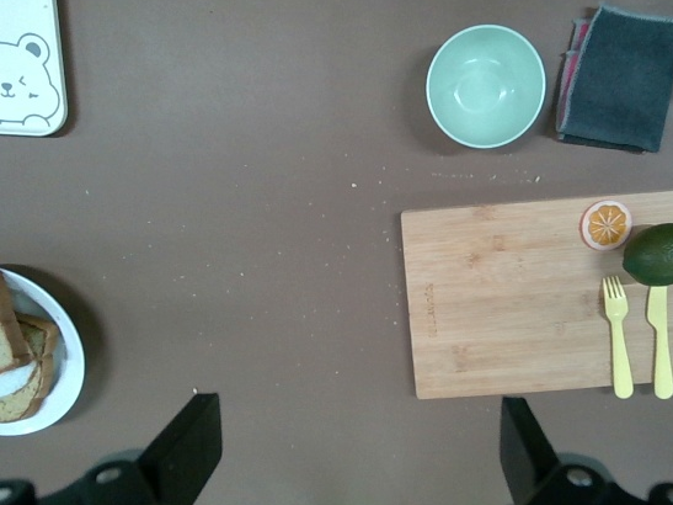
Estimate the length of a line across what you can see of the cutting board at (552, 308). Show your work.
Real size ~ 23.4 cm
Opposite edges: (544, 201), (559, 389)
Size in pixels = sqrt((559 - 544)**2 + (389 - 201)**2) = 189 px
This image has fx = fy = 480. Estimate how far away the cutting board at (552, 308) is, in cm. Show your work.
Depth = focal length * real size / size in pixels = 480 * 23.4 / 189 = 59.4 cm
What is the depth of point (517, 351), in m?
0.574
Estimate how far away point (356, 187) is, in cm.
55.3
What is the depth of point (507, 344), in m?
0.573
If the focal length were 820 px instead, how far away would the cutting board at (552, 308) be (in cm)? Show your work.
Depth = focal length * real size / size in pixels = 820 * 23.4 / 189 = 101.5 cm
